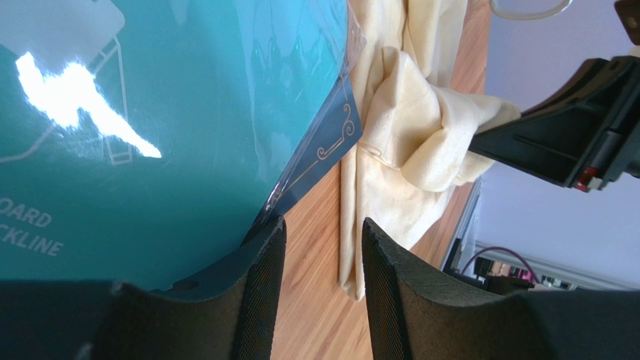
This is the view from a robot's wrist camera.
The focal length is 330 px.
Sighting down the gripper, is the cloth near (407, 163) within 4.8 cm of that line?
No
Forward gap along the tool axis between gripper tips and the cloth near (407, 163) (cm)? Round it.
8 cm
